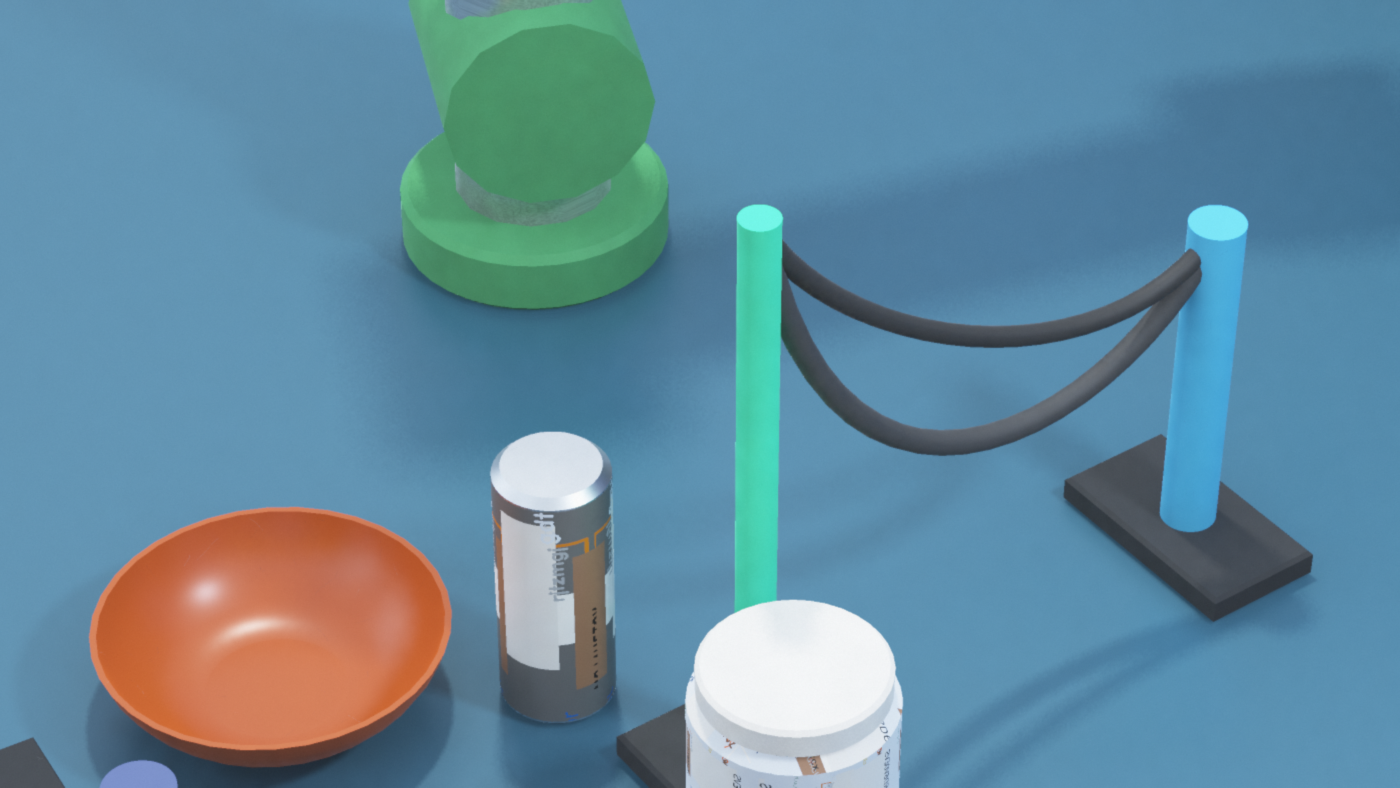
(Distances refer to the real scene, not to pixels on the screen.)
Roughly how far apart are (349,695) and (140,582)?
11.1cm

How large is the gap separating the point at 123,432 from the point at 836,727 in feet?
1.657

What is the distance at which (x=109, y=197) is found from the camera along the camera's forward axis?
205.5 centimetres

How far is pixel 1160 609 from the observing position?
1.797 meters

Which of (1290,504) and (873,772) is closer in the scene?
(873,772)

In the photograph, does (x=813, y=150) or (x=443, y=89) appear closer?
(x=443, y=89)

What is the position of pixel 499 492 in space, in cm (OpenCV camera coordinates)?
(-8.7, 4.3, 166.2)

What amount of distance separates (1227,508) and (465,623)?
36.7 cm

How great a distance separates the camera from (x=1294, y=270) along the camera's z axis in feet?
6.572

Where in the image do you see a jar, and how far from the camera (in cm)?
(793, 702), 155.5 cm

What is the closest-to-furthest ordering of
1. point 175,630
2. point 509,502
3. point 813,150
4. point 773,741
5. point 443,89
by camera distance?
1. point 773,741
2. point 509,502
3. point 175,630
4. point 443,89
5. point 813,150

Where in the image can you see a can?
[554,576]

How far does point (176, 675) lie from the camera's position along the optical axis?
1753mm

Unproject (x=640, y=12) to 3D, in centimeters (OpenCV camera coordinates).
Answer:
(-3.4, -21.8, 219.5)

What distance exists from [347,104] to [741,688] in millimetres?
662

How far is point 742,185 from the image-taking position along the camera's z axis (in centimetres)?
206.3

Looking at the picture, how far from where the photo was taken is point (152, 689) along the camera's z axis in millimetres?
1738

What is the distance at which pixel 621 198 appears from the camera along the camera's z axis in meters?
1.994

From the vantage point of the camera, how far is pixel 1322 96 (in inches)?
83.79
